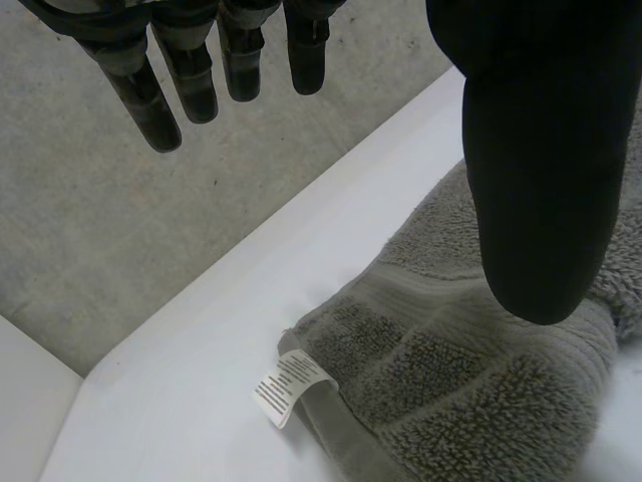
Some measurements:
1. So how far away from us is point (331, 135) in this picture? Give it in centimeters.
Somewhere near 67.8 cm.
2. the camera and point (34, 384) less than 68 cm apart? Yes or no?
yes
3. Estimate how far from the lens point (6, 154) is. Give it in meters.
Looks like 0.534 m.
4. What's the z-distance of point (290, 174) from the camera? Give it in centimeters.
About 66.9 cm.
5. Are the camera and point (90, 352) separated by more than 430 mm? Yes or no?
yes
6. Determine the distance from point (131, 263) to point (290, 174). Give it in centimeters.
Around 29.1 cm, point to point.
